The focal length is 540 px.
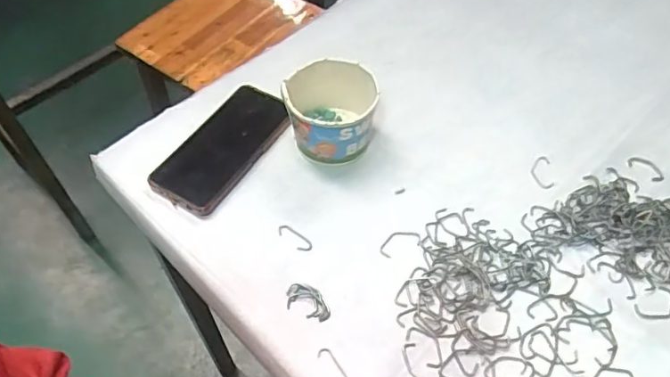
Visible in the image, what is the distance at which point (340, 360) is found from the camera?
1.482 ft

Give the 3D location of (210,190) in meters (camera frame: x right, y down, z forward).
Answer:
(-0.123, 0.002, 0.530)

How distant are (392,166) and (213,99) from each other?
219 millimetres

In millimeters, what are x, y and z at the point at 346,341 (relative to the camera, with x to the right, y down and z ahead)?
(9, 130, 463)

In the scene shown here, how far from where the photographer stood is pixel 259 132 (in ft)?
1.878

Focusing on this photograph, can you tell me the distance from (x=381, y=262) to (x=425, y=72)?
260 millimetres

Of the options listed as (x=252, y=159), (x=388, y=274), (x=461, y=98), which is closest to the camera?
(x=388, y=274)

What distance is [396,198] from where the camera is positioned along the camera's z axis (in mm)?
547

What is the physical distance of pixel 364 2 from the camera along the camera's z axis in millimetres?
719

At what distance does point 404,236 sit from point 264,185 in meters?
0.151

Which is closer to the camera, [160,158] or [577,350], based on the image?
[577,350]

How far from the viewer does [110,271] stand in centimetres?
137.4

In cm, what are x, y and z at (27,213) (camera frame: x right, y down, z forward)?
(-85.1, 6.9, 148.0)

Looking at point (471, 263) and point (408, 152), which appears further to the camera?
point (408, 152)

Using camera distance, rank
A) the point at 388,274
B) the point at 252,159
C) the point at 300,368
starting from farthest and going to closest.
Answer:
the point at 252,159
the point at 388,274
the point at 300,368

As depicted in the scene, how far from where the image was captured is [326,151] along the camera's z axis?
0.545 metres

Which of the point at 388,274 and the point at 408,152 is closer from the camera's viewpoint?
the point at 388,274

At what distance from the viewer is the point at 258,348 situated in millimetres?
466

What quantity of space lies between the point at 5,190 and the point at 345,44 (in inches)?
51.57

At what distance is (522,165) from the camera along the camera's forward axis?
1.865 ft

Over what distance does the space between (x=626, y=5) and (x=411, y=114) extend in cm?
34.8

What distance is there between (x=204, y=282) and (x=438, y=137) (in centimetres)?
29.0

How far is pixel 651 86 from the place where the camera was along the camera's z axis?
2.047ft
